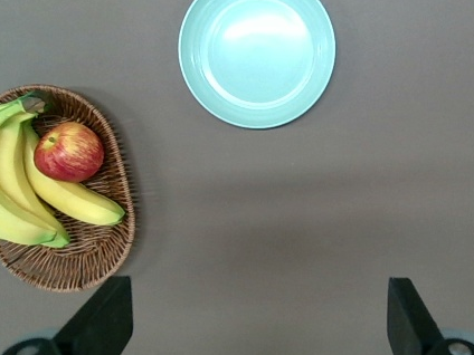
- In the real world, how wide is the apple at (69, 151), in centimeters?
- 7.4 centimeters.
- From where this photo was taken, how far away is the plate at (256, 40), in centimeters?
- 56.2 centimeters.
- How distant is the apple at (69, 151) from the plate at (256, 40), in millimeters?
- 264 millimeters.
